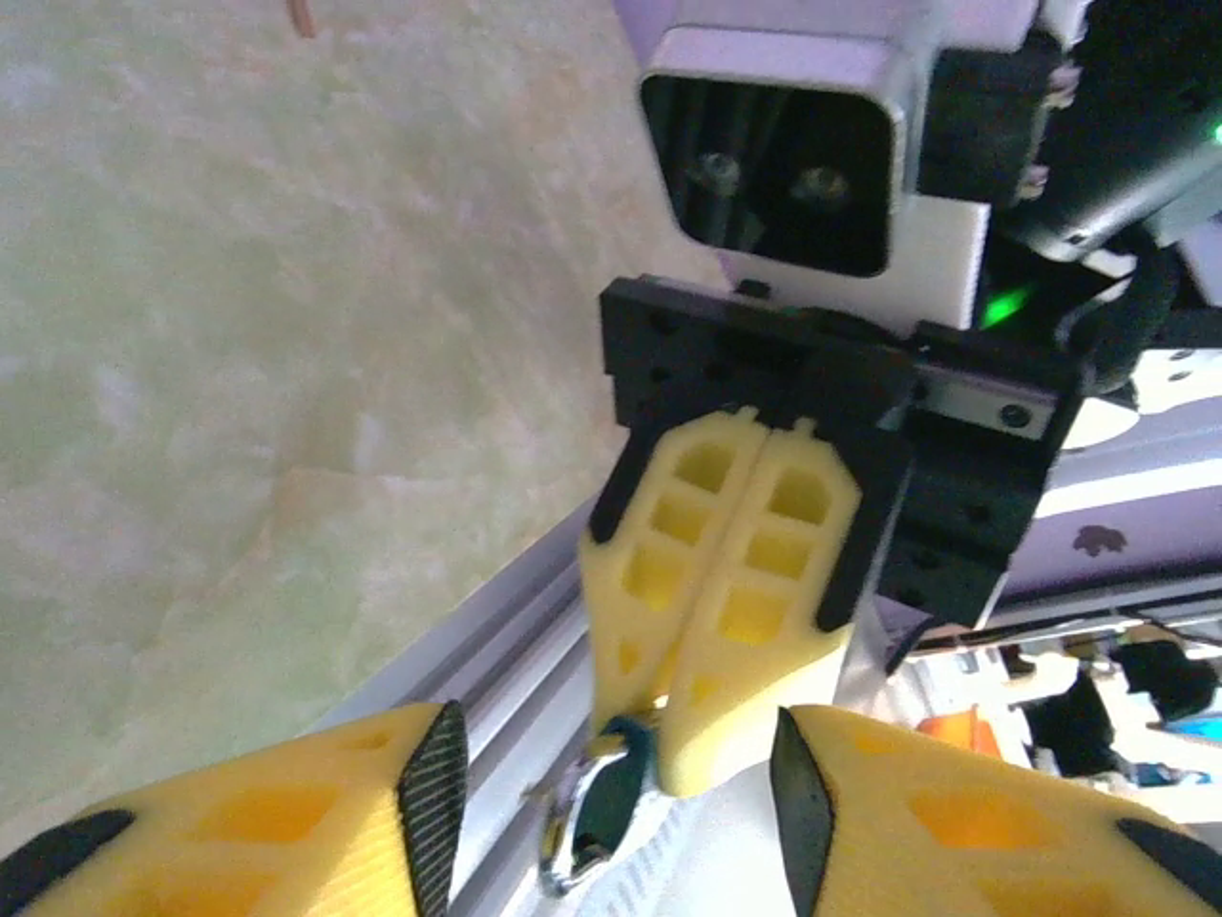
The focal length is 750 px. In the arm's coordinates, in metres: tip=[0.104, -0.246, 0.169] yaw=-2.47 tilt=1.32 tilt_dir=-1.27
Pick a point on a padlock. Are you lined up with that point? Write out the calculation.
Padlock: pixel (608, 812)
Spot straight below the gripper: (56, 809)
Offset right in the image ≈ 0.024 m
Offset up in the image ≈ -0.009 m
Image right, in the arm's axes = (cos(yaw), sin(yaw)) = (cos(-2.47), sin(-2.47)) = (-0.783, -0.622)
Image up, in the arm's axes = (-sin(yaw), cos(yaw)) = (0.622, -0.783)
Move = offset right × image right + offset up × image up = 0.024 × (-0.783, -0.622) + (-0.009) × (0.622, -0.783) = (-0.024, -0.008) m
Target = tip + move = (0.104, -0.246) + (-0.024, -0.008) = (0.080, -0.254) m
Distance to move = √((-0.024)² + (-0.008)²) = 0.025 m
Lined up (within 0.02 m)? 0.025 ≥ 0.02, so no
